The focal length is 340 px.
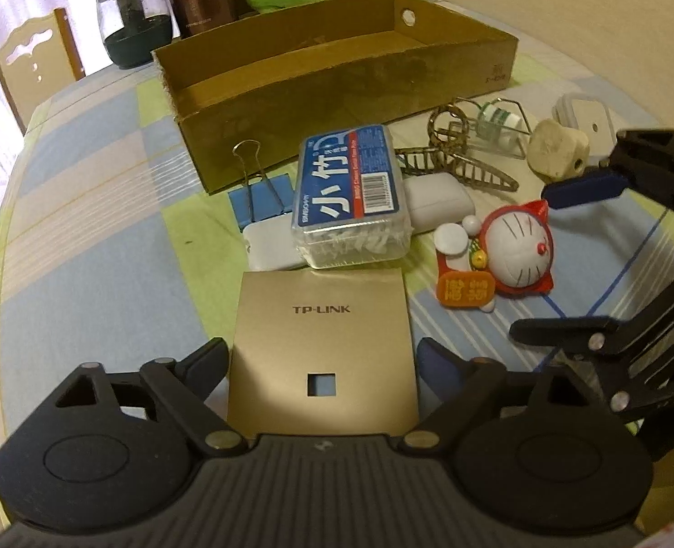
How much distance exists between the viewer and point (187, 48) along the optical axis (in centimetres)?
29.4

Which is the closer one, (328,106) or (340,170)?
(340,170)

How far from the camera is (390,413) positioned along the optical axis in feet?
0.46

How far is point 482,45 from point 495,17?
1.361 ft

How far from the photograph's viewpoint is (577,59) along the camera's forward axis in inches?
15.12

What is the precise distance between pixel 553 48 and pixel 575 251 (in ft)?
1.63

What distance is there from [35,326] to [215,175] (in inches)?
6.99

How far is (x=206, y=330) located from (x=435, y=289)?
127 mm

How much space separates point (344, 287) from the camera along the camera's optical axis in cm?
17.7

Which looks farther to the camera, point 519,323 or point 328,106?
point 328,106

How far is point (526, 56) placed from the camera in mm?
377

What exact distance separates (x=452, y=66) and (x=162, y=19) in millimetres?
485

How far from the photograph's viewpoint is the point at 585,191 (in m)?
0.16

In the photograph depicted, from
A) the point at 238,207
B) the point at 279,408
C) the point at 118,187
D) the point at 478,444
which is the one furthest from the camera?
the point at 118,187

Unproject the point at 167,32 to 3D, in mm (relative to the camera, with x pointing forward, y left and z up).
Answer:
(404, 280, 401)

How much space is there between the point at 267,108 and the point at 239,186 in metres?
0.06

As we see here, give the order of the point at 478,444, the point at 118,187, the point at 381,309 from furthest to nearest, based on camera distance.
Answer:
the point at 118,187
the point at 381,309
the point at 478,444

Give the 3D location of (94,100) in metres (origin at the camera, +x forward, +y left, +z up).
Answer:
(0.355, 0.357, 0.254)

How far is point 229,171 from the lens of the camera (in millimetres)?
221

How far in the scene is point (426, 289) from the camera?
7.27 inches

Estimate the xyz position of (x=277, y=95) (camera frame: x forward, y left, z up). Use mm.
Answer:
(194, 38, 114)

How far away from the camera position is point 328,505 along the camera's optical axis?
4.5cm

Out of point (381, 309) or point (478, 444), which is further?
point (381, 309)
